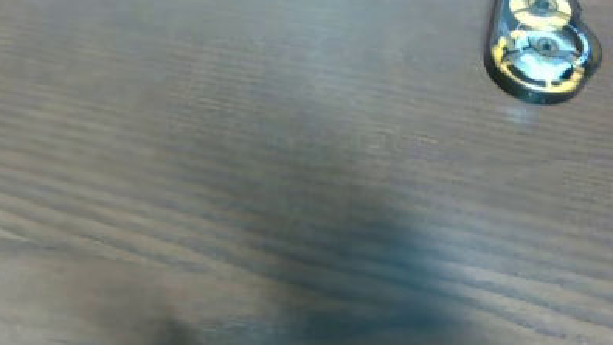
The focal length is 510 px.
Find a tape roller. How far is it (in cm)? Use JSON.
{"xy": [542, 50], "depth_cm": 22.5}
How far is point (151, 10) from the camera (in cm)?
25.4
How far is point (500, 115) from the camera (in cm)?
22.3
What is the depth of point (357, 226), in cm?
19.8
